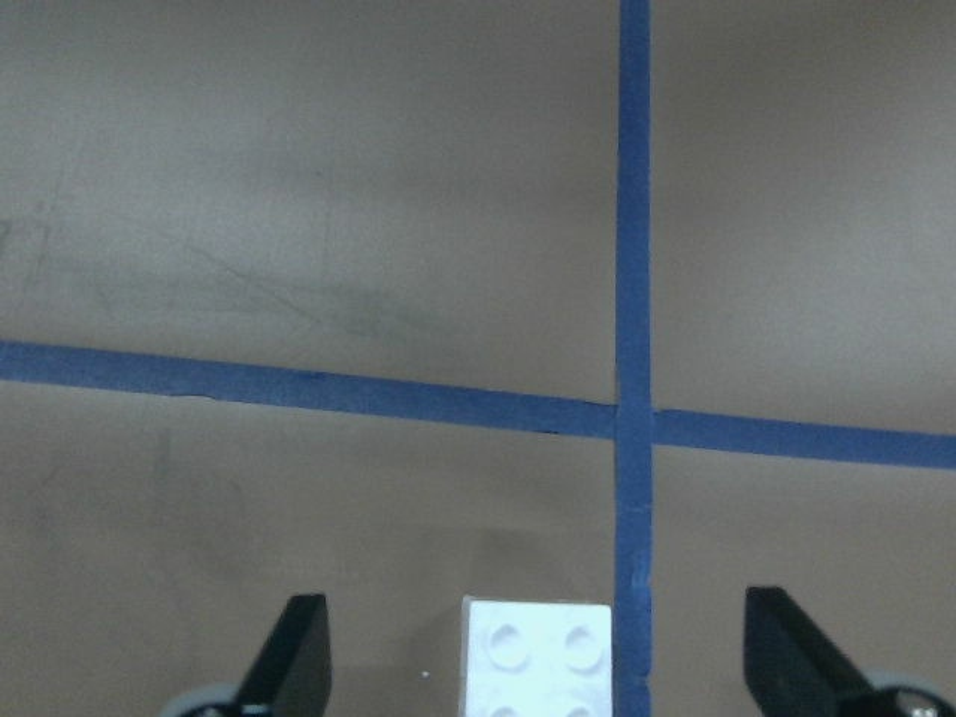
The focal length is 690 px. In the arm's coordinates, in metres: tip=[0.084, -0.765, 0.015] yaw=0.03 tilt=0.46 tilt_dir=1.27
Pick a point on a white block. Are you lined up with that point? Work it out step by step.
White block: pixel (535, 657)
Where the gripper would land: (532, 608)
Offset right in the image ≈ 0.000 m
Offset up in the image ≈ -0.010 m
Image right, in the arm's axes = (cos(yaw), sin(yaw)) = (cos(0.03), sin(0.03)) = (1.000, 0.030)
Image up, in the arm's axes = (-sin(yaw), cos(yaw)) = (-0.030, 1.000)
Move = offset right × image right + offset up × image up = 0.000 × (1.000, 0.030) + (-0.010) × (-0.030, 1.000) = (0.000, -0.010) m
Target = tip + move = (0.084, -0.765) + (0.000, -0.010) = (0.084, -0.775) m
Distance to move = √(0.000² + (-0.010)²) = 0.010 m
Lined up (within 0.02 m)? 0.010 < 0.02, so yes
